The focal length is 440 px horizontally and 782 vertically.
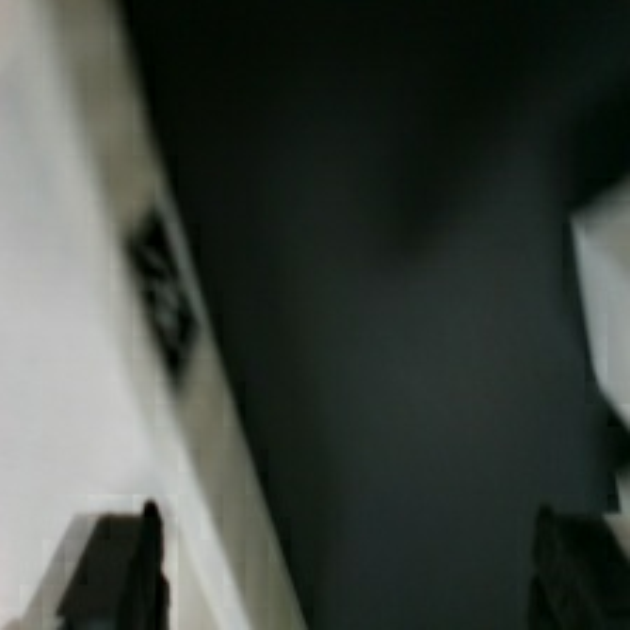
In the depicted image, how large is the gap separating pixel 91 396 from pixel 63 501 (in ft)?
0.071

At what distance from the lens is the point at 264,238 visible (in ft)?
0.379

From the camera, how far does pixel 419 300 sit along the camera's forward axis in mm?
121

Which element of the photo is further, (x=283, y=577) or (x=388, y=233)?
(x=283, y=577)

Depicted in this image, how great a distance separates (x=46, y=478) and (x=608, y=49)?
161mm

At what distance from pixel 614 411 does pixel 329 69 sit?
0.100 meters

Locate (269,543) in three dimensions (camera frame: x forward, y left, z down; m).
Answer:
(0.131, 0.013, 0.038)

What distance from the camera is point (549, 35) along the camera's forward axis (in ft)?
0.349

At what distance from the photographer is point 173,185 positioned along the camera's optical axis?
0.112 meters

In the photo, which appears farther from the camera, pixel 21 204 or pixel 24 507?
pixel 24 507

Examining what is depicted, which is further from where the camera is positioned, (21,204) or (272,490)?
(272,490)

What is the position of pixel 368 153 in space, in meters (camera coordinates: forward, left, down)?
(0.111, -0.013, -0.023)

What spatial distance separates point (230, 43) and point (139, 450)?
6.8 centimetres

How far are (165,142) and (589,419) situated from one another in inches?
4.94

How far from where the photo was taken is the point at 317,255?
0.117 meters

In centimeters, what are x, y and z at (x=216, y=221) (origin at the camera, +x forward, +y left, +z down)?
(11.4, 2.5, -1.3)

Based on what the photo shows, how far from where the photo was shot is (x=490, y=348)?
0.409 ft

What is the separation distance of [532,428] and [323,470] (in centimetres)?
6.2

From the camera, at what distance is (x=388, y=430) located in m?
0.130

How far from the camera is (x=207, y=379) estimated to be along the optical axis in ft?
0.376

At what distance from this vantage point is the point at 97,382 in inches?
4.78
